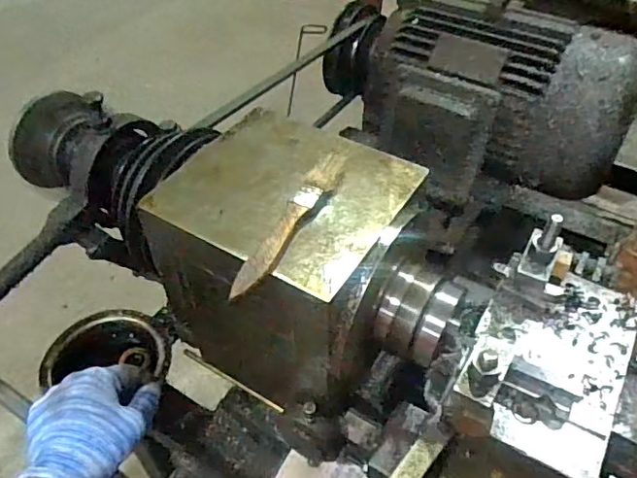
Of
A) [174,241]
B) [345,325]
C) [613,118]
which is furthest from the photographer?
[613,118]

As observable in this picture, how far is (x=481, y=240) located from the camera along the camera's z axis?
819 millimetres

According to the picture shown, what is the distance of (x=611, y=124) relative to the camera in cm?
57.0

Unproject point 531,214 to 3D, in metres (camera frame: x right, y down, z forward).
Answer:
(0.329, -0.038, 0.845)

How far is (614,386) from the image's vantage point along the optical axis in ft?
1.352

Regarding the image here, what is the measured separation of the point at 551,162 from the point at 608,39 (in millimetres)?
148

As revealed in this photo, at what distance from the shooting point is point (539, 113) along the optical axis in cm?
59.2

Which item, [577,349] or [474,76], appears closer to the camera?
[577,349]

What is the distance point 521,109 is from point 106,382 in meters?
0.493

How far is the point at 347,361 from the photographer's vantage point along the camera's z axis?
1.335 feet

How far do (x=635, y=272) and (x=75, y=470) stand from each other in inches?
21.38

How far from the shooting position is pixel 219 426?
1.994 feet

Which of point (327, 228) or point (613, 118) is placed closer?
point (327, 228)

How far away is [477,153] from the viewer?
58.9cm

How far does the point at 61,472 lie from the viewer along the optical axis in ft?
1.252

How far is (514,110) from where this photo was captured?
0.600 metres

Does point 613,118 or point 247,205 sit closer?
point 247,205

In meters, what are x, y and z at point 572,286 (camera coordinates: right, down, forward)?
(0.219, 0.041, 0.471)

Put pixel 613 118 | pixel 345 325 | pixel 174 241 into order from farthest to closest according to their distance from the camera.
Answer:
pixel 613 118, pixel 174 241, pixel 345 325

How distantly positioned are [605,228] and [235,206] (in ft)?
2.119

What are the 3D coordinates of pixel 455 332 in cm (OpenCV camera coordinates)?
(10.5, 7.1, 41.7)

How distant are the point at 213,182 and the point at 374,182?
0.419 ft

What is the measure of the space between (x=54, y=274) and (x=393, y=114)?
135.0cm
